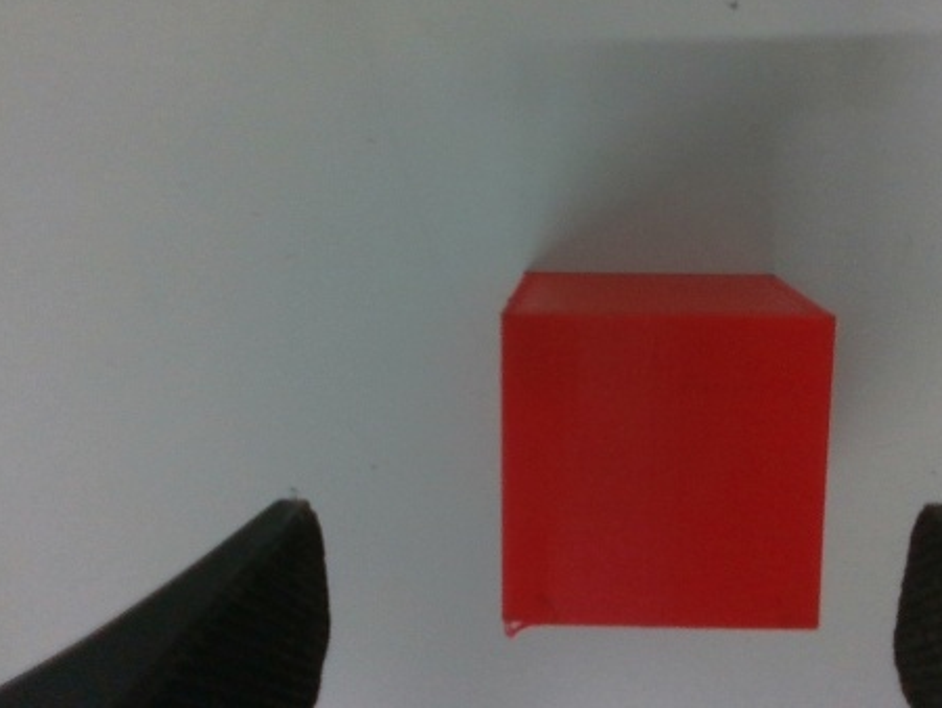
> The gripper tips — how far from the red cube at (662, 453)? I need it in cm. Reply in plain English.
The red cube at (662, 453) lies roughly 3.1 cm from the fingertips.
